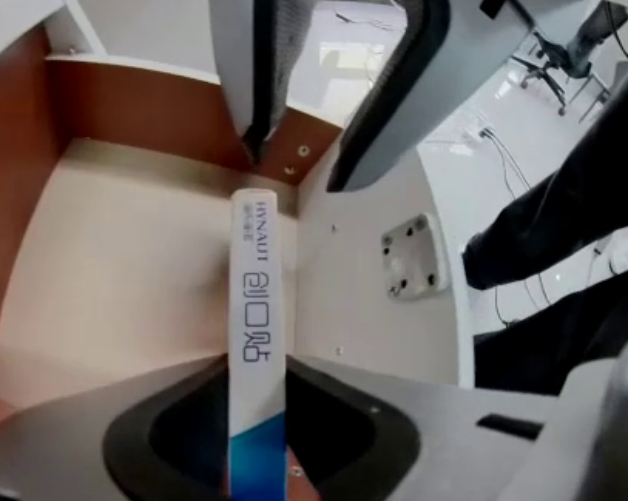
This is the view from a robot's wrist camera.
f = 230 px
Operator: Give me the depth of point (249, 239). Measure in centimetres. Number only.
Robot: 11.0
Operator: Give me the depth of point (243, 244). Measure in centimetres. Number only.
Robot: 10.9
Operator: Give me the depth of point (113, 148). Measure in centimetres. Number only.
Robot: 16.1
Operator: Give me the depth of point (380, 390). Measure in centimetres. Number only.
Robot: 7.3
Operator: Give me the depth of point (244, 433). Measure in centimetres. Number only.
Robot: 8.2
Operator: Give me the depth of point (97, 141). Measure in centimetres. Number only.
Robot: 15.3
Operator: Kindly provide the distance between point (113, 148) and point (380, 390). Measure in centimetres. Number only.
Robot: 27.6
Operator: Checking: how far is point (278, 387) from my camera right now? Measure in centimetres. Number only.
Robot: 8.7
